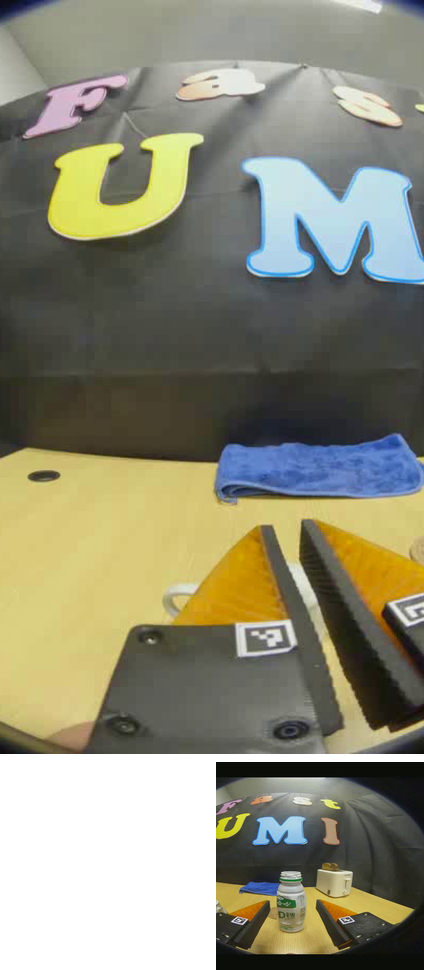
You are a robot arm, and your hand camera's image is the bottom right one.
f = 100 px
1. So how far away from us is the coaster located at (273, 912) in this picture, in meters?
That's 0.23 metres.
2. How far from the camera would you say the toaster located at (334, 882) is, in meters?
It's about 0.45 metres away.
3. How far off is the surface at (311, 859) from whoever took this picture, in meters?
About 0.62 metres from the camera.
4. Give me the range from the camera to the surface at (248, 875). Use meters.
Estimated at 0.49 metres.
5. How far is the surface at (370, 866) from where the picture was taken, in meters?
That's 0.84 metres.
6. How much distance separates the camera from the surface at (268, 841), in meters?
0.50 metres or so.
